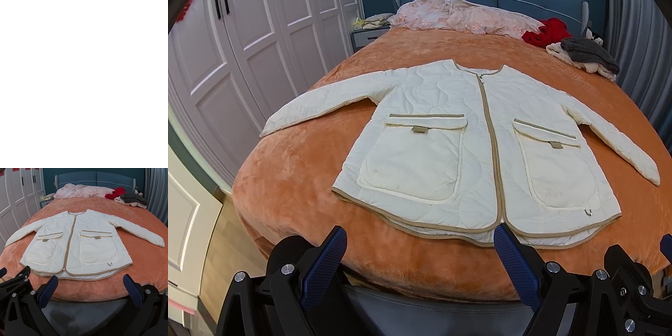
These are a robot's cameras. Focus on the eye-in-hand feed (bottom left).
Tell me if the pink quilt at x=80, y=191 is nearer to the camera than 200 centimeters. yes
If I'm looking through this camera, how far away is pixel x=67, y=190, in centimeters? 118.3
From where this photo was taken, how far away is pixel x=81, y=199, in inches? 42.1
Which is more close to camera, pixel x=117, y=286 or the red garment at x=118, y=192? pixel x=117, y=286
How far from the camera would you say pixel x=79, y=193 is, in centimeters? 115.8
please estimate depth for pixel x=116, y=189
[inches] 44.4
